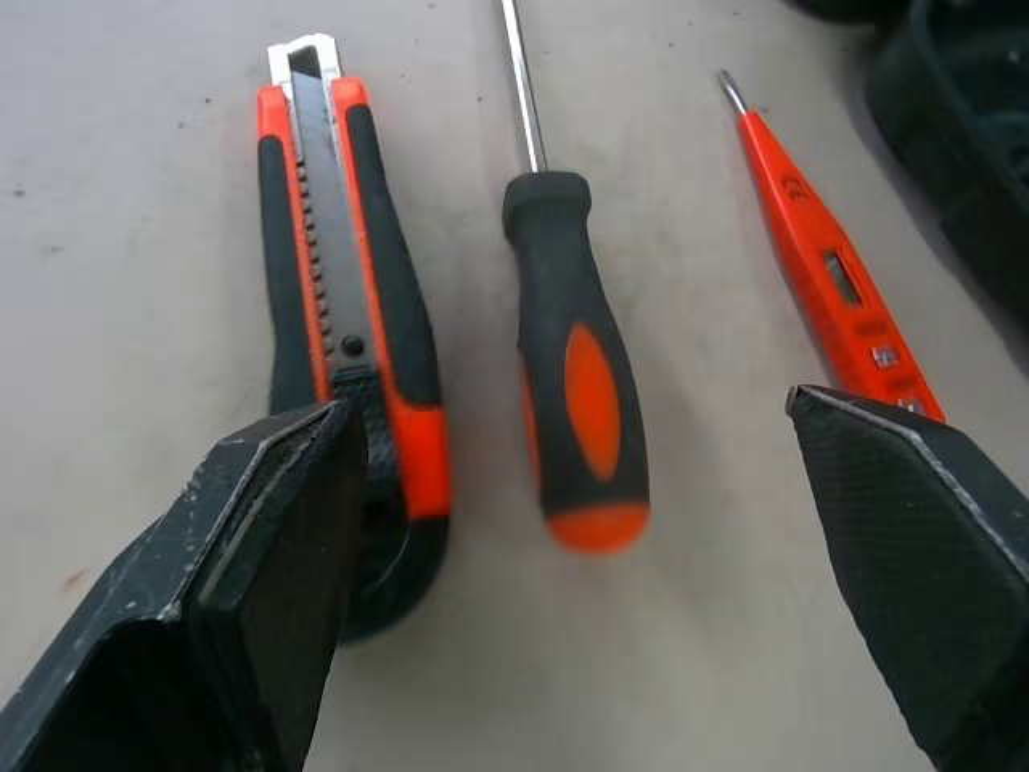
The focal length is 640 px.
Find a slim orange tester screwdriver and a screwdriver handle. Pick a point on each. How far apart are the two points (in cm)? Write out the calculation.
Slim orange tester screwdriver: pixel (859, 336), depth ≈ 15.9 cm
Screwdriver handle: pixel (584, 422), depth ≈ 13.2 cm
Gap in the image plane ≈ 7.5 cm
Depth gap = 15.9 − 13.2 = 2.7 cm
Distance = √(gap in the image plane² + depth gap²) = √(7.5² + 2.7²) = 8.0 cm
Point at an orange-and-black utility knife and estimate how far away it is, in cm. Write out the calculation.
Location: (356, 341)
Opposite edges: (274, 345), (429, 323)
Span in the image = √((429 − 274)² + (345 − 323)²) = 157 px
Physical span ≈ 3.3 cm
Distance from the camera = focal length × physical span ÷ span in the image = 640 × 3.3 ÷ 157 = 13.5 cm
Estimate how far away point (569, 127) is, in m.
0.174
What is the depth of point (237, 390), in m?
0.140
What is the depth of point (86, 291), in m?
0.145
